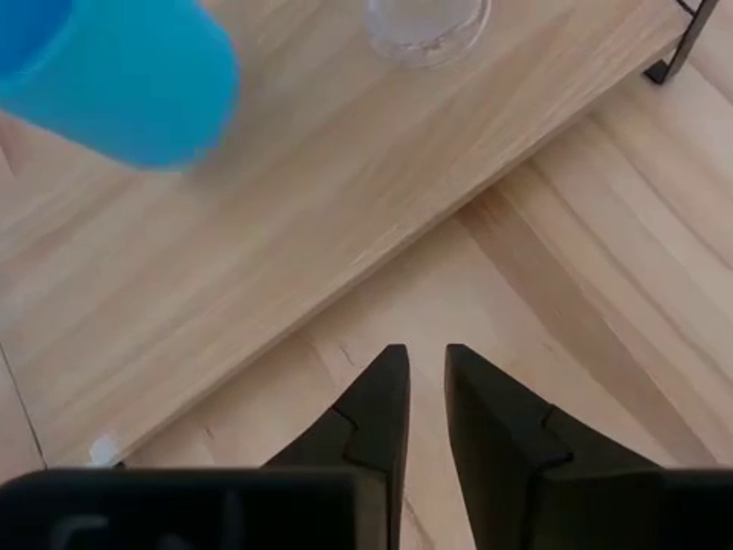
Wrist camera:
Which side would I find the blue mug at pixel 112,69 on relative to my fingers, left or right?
Left.
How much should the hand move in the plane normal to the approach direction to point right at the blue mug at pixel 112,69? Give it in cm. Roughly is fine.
Left by 11 centimetres / up by 6 centimetres.
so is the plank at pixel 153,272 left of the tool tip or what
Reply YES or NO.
YES.
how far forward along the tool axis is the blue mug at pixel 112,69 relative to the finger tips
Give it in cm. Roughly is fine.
10 centimetres.
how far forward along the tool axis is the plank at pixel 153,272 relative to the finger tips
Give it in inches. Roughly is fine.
7 inches.
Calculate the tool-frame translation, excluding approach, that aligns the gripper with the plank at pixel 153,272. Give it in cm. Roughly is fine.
Left by 14 centimetres / down by 4 centimetres.
